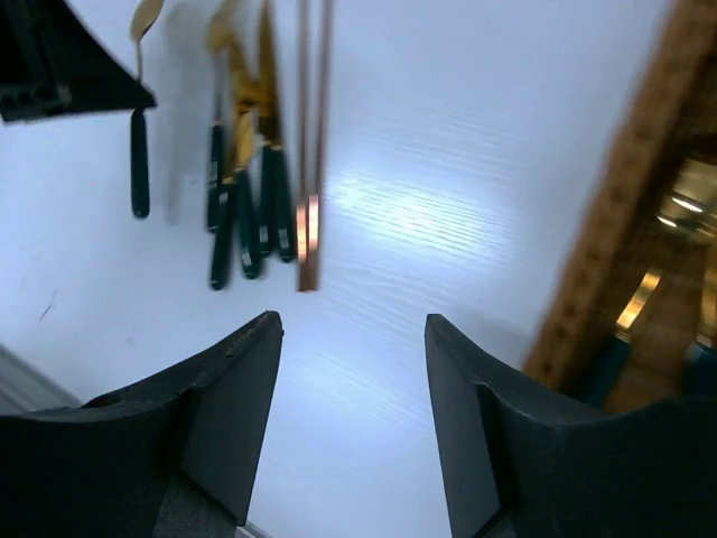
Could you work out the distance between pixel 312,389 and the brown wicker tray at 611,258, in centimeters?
21.4 cm

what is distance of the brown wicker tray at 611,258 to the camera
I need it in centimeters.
18.6 cm

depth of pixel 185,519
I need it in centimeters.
7.8 cm

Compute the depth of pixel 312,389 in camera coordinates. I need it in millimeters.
315 mm

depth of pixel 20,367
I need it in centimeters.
46.6 cm

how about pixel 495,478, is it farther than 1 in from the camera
yes

